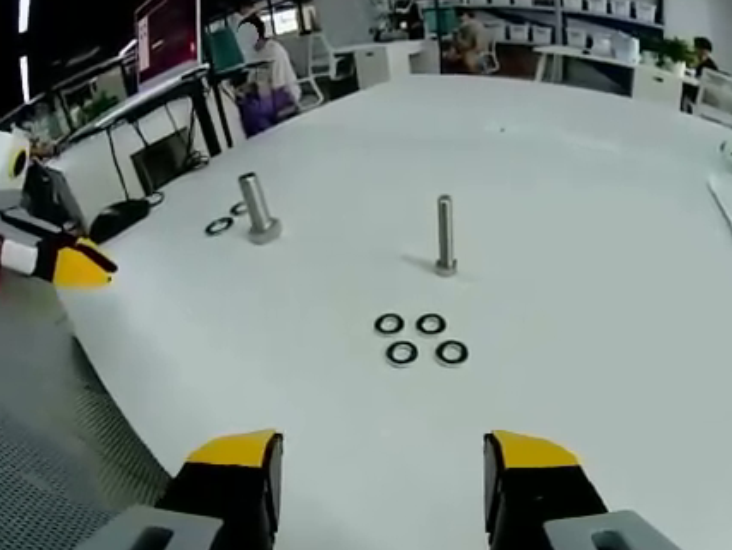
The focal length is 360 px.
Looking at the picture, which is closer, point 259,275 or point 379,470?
point 379,470

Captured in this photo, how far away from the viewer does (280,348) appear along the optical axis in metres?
0.236

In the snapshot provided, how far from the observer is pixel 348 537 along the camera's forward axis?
13.5 centimetres

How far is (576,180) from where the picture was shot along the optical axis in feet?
1.192

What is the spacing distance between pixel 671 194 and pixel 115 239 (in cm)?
75.3

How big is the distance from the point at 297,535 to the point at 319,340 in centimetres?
12.8

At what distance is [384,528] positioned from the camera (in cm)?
13.7

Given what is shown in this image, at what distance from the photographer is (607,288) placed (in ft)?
0.749

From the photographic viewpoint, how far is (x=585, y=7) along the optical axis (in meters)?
2.982

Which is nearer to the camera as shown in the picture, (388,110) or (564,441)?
(564,441)

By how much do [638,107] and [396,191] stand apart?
2.571 ft

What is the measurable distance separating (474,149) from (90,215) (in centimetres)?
200.6

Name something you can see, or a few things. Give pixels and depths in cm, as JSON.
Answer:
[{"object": "thin stud", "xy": [446, 235], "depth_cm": 25.3}, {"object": "thick stud", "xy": [254, 208], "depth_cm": 33.0}]

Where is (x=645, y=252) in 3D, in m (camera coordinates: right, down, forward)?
(0.246, -0.020, 0.250)

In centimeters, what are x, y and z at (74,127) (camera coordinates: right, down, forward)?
(-297.6, -151.1, 256.8)

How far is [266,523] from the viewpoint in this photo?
0.233 ft

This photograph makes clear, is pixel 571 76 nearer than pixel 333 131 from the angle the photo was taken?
No

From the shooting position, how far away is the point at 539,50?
222.4 cm
